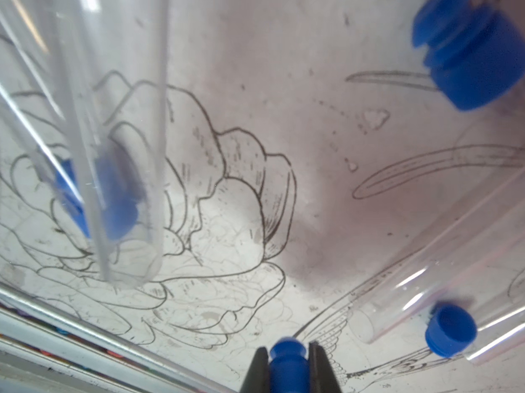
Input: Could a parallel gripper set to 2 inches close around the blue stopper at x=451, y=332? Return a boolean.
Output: true
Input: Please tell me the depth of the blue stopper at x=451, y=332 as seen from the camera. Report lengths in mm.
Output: It's about 113 millimetres away.
